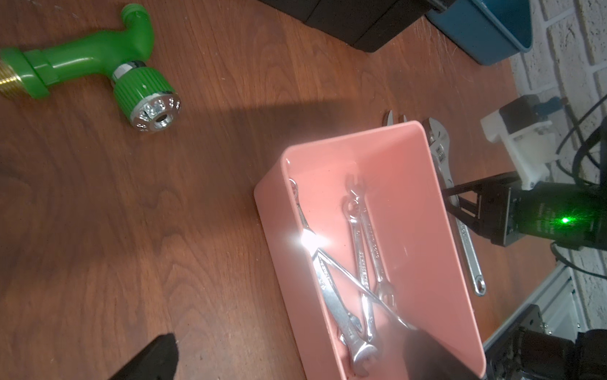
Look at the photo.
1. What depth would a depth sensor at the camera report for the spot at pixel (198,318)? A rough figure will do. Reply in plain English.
Approximately 8 in.
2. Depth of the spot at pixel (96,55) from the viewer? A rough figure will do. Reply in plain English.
It's roughly 6 in from the lens.
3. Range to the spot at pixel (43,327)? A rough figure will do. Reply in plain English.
Its depth is about 6 in.
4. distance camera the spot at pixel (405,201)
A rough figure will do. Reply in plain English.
10 in, roughly.
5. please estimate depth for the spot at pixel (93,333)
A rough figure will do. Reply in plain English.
Looks like 6 in.
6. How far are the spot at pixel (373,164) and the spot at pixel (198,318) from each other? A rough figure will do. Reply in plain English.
That's roughly 9 in.
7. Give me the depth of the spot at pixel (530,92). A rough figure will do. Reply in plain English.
Estimated at 24 in.
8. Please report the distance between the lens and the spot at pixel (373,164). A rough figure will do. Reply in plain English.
Roughly 11 in from the viewpoint.
